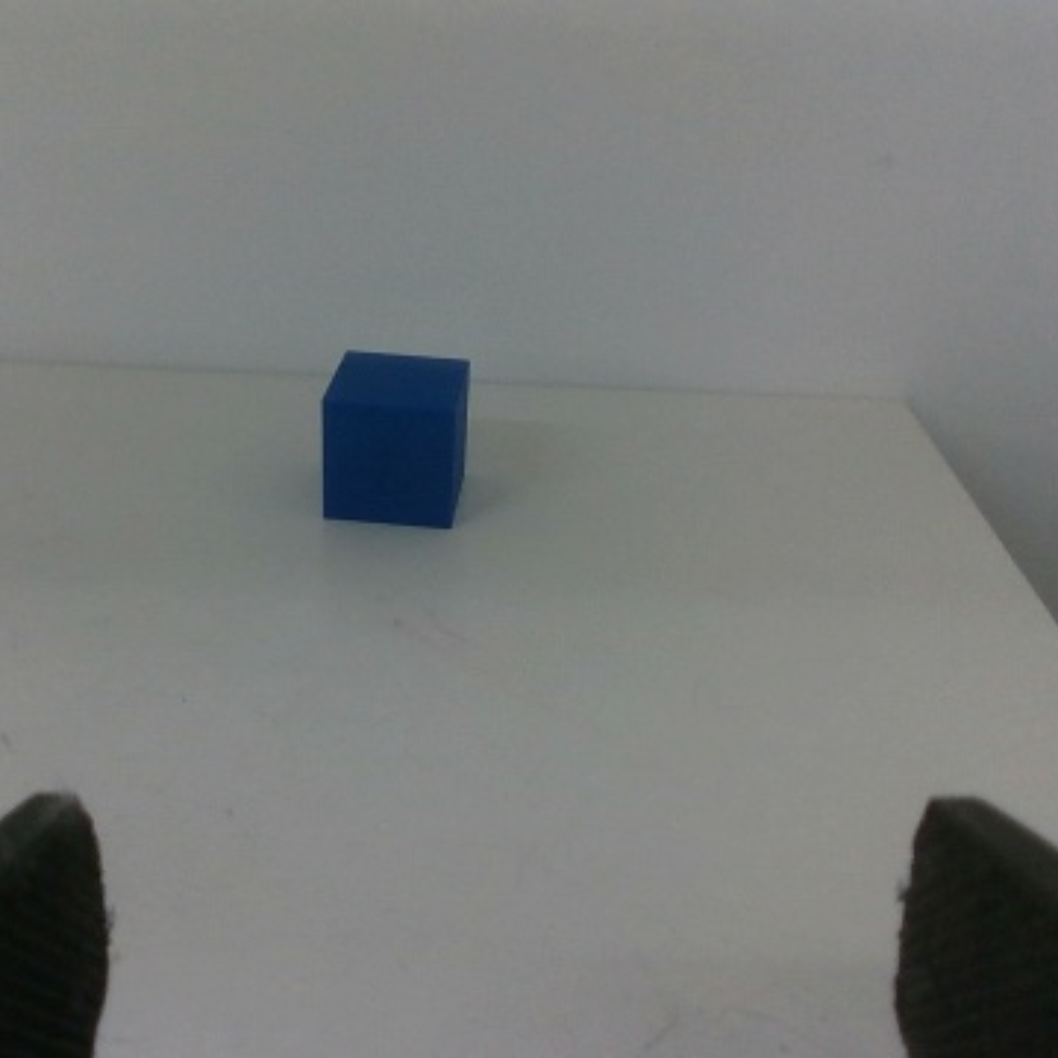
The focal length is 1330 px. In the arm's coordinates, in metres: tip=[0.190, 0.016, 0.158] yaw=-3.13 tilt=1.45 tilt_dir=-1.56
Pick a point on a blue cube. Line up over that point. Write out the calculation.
Blue cube: at (398, 439)
Where the gripper would land: below the picture
Offset right in the picture ≈ -0.019 m
Offset up in the picture ≈ 0.358 m
Picture right, in the arm's axes = (cos(yaw), sin(yaw)) = (cos(-3.13), sin(-3.13)) = (-1.000, -0.012)
Picture up, in the arm's axes = (-sin(yaw), cos(yaw)) = (0.012, -1.000)
Move = offset right × picture right + offset up × picture up = -0.019 × (-1.000, -0.012) + 0.358 × (0.012, -1.000) = (0.023, -0.358) m
Goal = tip + move = (0.190, 0.016) + (0.023, -0.358) = (0.213, -0.342) m
Length of the move = √(0.023² + (-0.358)²) = 0.359 m
Lined up already (within 0.02 m)? 0.359 ≥ 0.02, so no
